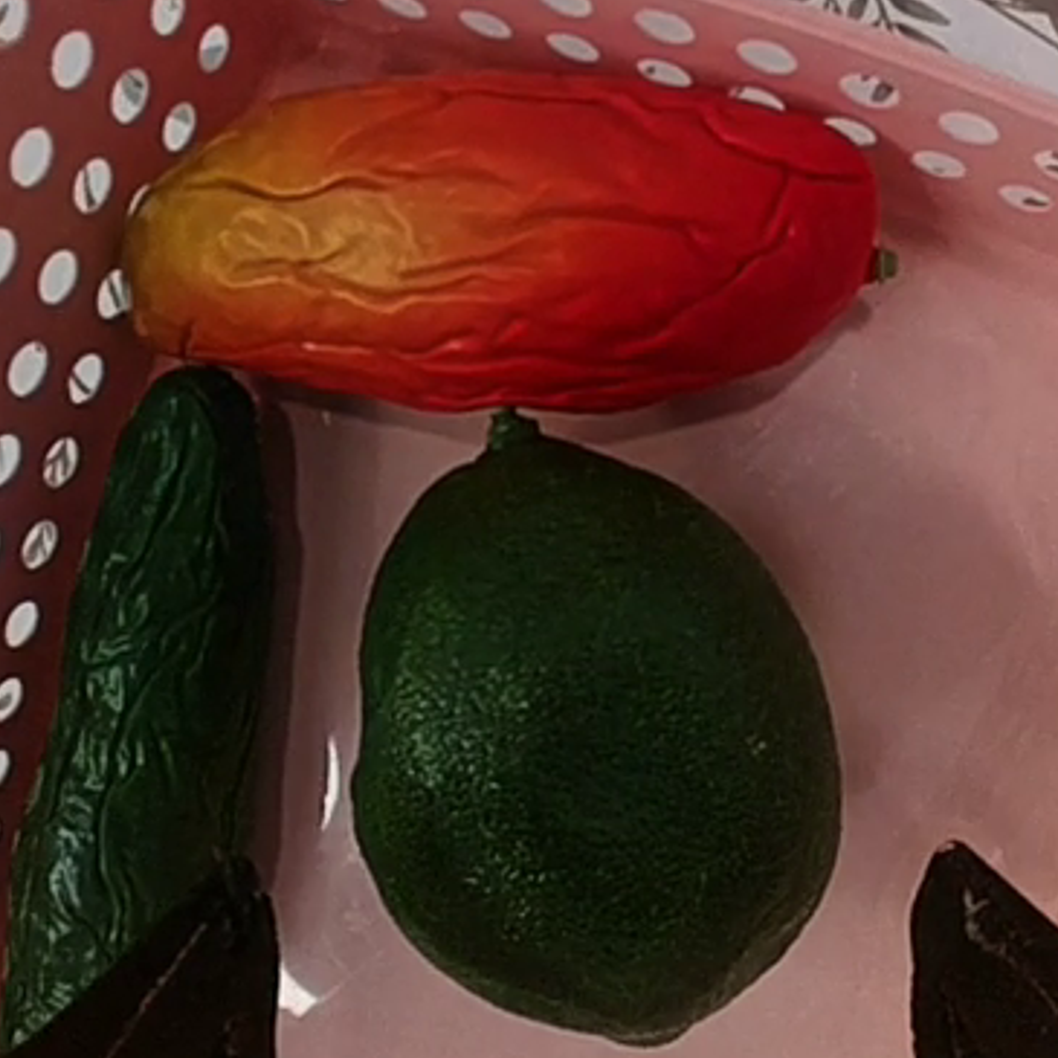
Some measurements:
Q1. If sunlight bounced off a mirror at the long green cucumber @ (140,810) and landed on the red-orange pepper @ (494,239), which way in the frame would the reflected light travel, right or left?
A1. right

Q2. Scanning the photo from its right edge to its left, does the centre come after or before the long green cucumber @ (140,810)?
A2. before

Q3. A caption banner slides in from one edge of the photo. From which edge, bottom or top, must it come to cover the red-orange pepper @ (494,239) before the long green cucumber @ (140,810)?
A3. top

